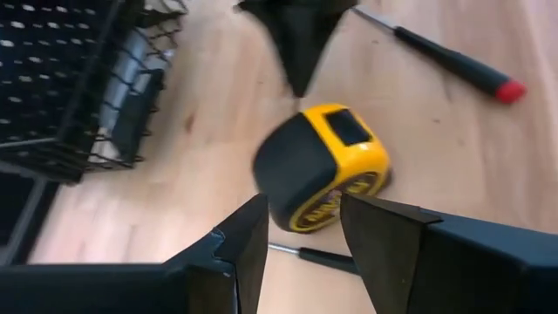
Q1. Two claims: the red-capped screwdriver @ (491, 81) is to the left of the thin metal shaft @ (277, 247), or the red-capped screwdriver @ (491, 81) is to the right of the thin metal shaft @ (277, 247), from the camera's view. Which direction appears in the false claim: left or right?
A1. left

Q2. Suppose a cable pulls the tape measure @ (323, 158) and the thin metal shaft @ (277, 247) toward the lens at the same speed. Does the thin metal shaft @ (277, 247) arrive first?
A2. no

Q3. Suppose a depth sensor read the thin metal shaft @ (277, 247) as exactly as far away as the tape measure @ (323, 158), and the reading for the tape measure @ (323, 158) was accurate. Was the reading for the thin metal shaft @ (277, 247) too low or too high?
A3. too low

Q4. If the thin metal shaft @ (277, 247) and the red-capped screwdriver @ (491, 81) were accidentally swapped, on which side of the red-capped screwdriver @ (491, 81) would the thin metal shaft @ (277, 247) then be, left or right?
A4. right

